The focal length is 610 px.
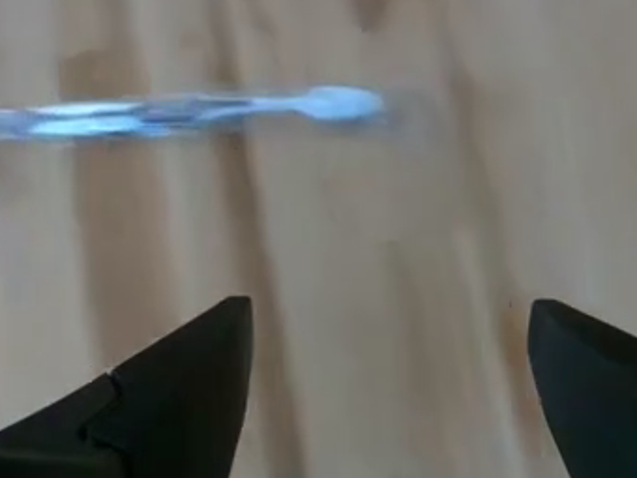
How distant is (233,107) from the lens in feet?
0.884

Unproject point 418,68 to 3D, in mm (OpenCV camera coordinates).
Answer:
(44, -74, 263)

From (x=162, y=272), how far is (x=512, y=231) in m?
0.154

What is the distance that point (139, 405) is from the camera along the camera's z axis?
0.225 ft

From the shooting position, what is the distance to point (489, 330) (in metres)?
0.249

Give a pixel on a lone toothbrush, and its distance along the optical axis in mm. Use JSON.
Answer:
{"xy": [182, 111], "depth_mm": 276}

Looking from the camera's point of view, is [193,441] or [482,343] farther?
[482,343]

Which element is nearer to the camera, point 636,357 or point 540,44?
point 636,357

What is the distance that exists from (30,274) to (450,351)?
7.65 inches

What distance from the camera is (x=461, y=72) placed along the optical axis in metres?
0.259

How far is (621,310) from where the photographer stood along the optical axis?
9.50 inches

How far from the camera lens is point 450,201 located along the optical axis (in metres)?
0.256

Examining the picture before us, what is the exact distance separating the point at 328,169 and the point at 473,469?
13.9 cm

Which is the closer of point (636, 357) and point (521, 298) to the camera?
point (636, 357)

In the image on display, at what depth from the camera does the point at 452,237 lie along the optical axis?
255mm

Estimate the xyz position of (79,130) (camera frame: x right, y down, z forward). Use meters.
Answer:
(-0.110, -0.050, 0.280)

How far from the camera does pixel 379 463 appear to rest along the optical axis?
0.253m

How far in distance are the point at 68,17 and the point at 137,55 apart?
0.138 ft
